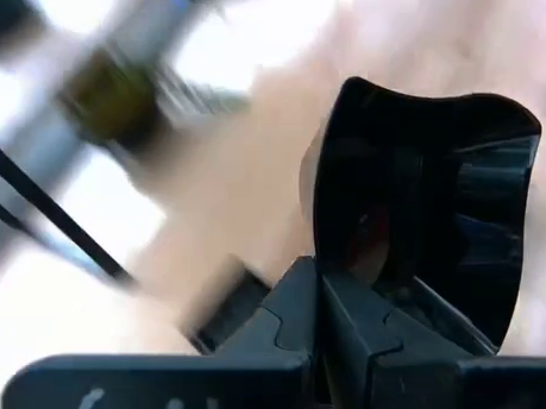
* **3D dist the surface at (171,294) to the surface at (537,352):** 23.6 centimetres
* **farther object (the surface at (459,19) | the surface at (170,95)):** The surface at (170,95)
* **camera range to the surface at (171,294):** 29.4 centimetres
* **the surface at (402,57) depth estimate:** 34.4 centimetres
